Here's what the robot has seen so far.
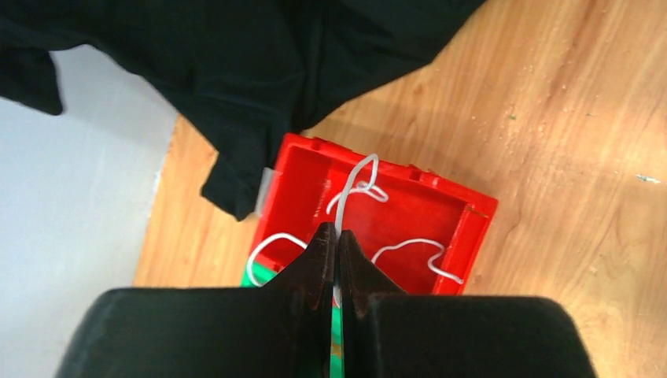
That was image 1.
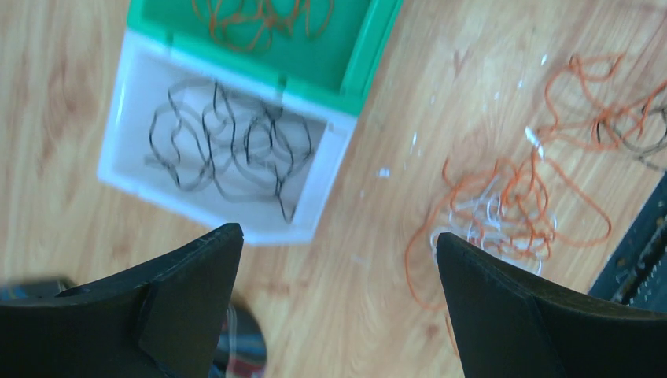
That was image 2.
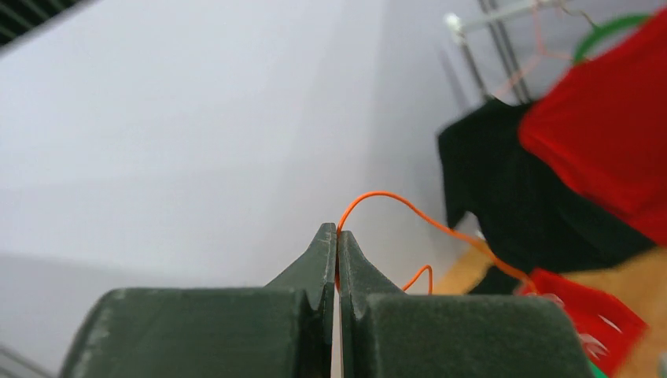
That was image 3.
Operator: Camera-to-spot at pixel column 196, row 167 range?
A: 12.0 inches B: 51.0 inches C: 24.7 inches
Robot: C
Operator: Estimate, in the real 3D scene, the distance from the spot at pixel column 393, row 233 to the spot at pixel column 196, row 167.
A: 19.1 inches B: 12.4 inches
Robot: A
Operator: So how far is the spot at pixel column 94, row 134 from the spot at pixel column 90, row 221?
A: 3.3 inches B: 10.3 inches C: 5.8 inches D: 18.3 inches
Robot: C
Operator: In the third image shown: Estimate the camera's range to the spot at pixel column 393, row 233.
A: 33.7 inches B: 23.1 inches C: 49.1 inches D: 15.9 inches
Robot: A
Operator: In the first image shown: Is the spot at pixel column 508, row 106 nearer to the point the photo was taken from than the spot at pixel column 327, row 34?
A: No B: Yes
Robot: B
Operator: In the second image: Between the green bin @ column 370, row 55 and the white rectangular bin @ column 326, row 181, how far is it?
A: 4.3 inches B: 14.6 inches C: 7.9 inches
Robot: A
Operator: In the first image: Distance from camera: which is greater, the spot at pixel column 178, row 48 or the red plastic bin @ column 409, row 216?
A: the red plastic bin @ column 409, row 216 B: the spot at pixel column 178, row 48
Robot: A
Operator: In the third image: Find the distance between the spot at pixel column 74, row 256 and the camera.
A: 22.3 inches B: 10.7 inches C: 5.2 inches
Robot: A
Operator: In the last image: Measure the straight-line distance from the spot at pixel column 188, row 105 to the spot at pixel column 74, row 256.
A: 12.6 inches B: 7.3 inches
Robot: A
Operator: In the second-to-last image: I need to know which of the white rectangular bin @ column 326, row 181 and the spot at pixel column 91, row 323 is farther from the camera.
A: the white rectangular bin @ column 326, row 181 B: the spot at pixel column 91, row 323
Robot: A
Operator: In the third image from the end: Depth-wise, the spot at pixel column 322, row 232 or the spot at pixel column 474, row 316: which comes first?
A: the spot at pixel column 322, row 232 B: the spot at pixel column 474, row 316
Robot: B
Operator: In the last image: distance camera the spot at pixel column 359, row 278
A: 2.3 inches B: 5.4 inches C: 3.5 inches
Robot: C
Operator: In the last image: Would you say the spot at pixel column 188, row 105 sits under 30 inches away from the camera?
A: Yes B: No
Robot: A
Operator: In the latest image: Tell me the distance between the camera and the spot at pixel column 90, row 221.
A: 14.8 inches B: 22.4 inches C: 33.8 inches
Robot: B
